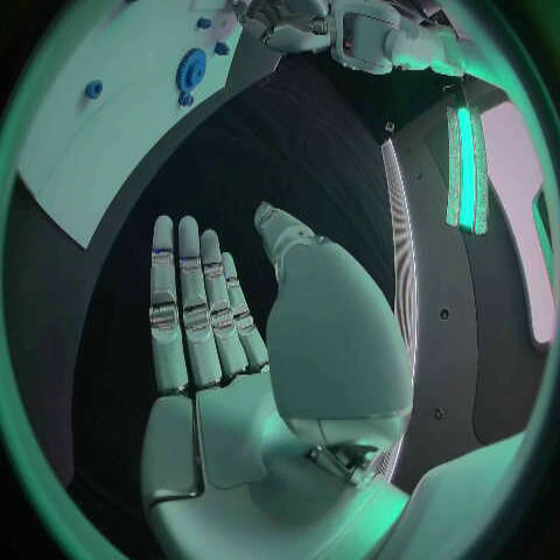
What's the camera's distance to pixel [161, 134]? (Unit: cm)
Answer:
Somewhere near 17.5 centimeters.
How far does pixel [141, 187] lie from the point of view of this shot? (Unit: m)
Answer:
Depth: 0.199 meters.
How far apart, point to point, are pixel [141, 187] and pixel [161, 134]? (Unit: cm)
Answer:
Somewhere around 8.1 centimeters.
